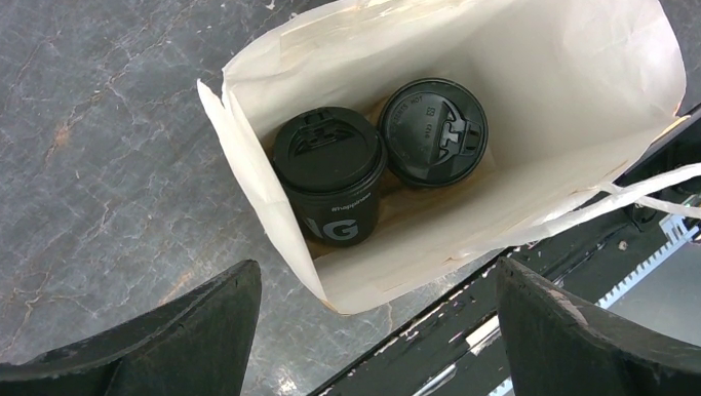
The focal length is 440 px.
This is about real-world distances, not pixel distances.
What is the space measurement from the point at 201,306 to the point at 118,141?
14.94 inches

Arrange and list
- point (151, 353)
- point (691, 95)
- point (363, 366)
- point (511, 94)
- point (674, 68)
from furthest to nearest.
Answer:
point (691, 95)
point (363, 366)
point (511, 94)
point (674, 68)
point (151, 353)

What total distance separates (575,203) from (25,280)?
1.473 feet

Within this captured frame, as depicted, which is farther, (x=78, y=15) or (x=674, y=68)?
(x=78, y=15)

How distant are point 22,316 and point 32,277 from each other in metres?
0.04

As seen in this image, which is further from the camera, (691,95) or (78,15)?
(691,95)

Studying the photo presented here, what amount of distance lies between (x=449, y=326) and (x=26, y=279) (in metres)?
0.40

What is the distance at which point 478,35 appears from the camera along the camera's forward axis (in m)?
0.32

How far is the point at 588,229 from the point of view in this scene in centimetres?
50.5

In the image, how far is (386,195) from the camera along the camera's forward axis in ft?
1.40

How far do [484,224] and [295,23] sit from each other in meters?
0.14

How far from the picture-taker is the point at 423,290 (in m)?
0.47

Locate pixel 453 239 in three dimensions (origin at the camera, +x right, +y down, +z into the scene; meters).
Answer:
(0.057, 0.023, 0.244)

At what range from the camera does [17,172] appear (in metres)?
0.41

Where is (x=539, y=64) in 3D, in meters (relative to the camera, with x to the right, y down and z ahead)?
(0.131, -0.093, 0.301)

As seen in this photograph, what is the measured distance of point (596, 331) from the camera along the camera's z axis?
0.08m

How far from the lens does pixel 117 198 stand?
1.391 feet

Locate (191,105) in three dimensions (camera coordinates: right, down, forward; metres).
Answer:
(-0.152, -0.089, 0.440)

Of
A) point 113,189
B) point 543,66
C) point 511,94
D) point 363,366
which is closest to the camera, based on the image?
point 543,66

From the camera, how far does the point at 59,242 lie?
414mm

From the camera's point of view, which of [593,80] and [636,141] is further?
[593,80]

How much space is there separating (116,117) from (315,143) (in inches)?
8.31

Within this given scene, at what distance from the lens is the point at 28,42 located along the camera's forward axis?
42.0cm
